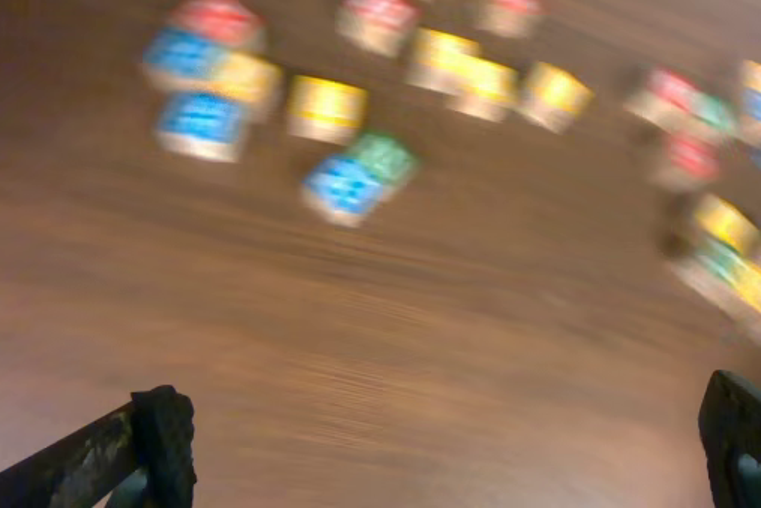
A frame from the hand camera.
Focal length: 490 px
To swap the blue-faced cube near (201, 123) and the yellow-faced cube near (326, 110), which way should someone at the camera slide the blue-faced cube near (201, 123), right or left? Right.
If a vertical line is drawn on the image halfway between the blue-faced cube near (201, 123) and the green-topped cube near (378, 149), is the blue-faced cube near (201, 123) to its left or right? Left.
